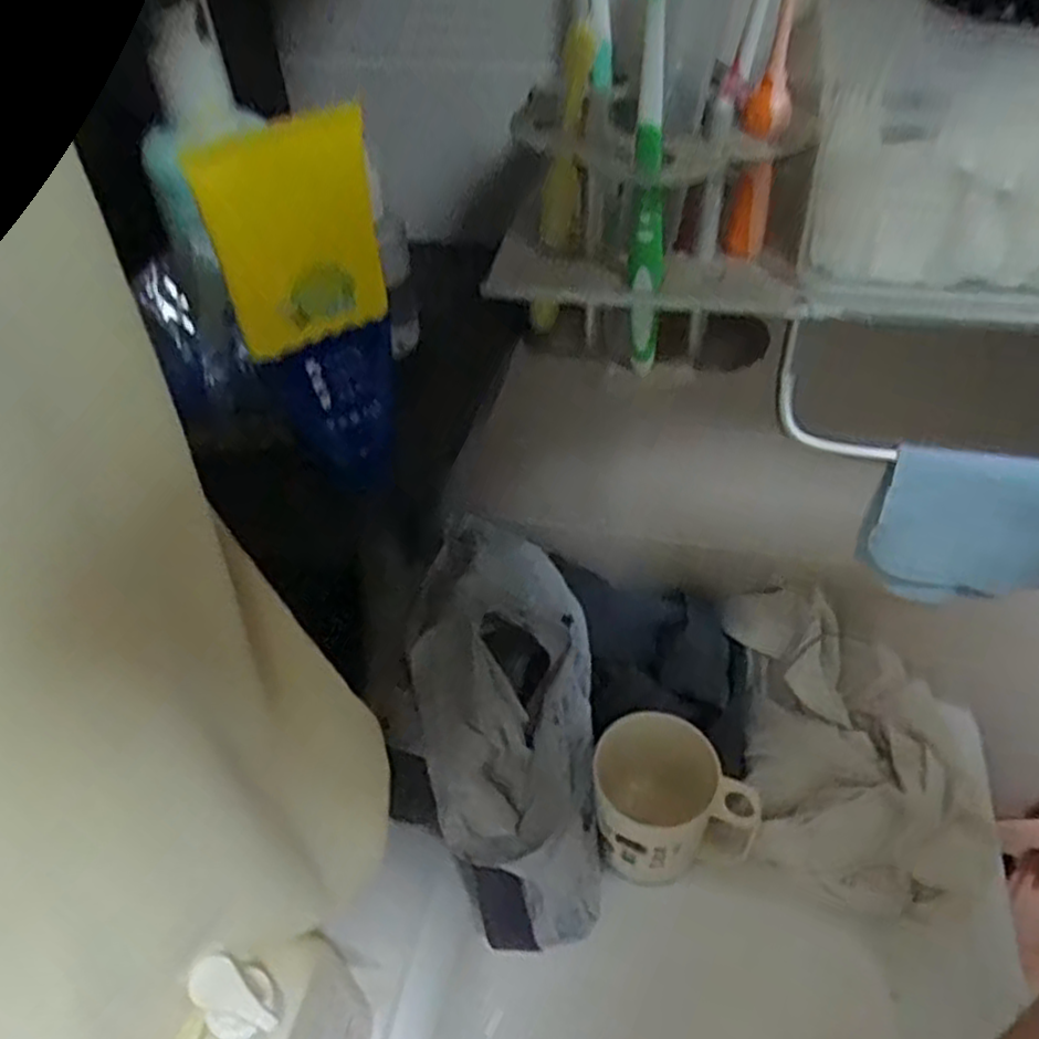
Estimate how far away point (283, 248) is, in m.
0.241
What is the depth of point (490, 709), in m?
0.507
